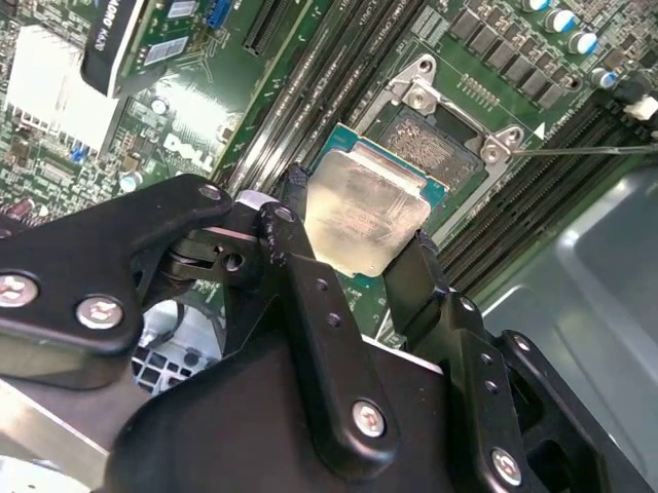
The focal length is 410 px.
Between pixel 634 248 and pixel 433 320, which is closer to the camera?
pixel 433 320

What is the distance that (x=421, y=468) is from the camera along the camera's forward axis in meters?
0.066

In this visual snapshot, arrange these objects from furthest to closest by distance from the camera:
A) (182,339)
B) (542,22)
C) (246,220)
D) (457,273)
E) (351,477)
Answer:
(182,339) → (457,273) → (542,22) → (246,220) → (351,477)

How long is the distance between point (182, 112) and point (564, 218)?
0.205 meters

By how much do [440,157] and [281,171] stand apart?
0.260ft

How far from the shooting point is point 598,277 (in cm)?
19.6

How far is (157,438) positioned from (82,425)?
0.012m

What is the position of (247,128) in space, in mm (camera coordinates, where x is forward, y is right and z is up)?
(176, -34, 50)

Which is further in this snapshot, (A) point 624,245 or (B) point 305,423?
(A) point 624,245

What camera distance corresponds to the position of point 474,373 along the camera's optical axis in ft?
0.280

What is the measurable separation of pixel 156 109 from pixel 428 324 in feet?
0.518

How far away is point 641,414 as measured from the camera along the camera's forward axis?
15.1 cm

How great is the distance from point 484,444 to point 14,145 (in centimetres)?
24.2

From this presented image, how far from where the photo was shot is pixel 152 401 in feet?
0.193

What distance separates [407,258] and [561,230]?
12.8cm

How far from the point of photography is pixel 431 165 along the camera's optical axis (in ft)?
0.661

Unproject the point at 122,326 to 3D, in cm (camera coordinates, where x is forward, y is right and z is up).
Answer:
(6.1, -3.1, -1.2)

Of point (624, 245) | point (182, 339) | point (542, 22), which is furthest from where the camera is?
point (182, 339)

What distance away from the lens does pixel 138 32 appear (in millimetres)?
114

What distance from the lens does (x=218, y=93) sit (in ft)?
0.622

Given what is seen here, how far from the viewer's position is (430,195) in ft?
0.480

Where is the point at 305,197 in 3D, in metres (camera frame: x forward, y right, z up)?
(0.134, -0.007, 0.015)

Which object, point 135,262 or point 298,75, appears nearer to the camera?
point 135,262
